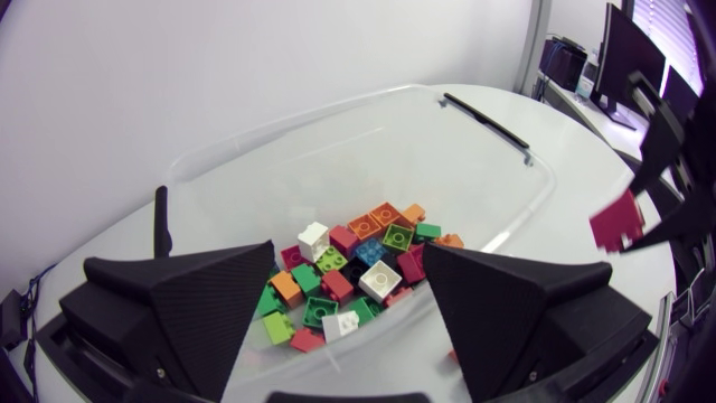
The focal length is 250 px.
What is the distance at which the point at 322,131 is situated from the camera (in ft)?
0.732

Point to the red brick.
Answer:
(615, 219)

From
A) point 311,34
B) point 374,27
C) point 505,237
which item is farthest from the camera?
point 374,27

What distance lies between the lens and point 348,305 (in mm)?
252

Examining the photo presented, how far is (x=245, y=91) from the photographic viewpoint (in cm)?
41.9

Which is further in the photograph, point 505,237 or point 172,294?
point 505,237

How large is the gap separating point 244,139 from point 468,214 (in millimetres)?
266

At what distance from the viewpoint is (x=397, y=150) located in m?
0.299

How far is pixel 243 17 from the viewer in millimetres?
335

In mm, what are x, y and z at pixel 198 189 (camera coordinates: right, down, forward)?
(-115, 6, 172)

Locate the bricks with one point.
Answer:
(358, 269)

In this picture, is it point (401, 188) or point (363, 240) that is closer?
point (363, 240)

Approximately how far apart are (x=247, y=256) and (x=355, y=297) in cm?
20.3

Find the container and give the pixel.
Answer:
[526,213]

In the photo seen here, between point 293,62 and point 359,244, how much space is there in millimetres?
361

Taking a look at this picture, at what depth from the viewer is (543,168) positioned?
0.164 meters

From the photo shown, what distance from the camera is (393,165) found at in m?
0.307

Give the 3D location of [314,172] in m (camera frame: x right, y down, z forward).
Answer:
(-0.031, -0.009, 0.240)

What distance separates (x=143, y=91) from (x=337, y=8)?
393 millimetres

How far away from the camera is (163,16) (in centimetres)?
24.7
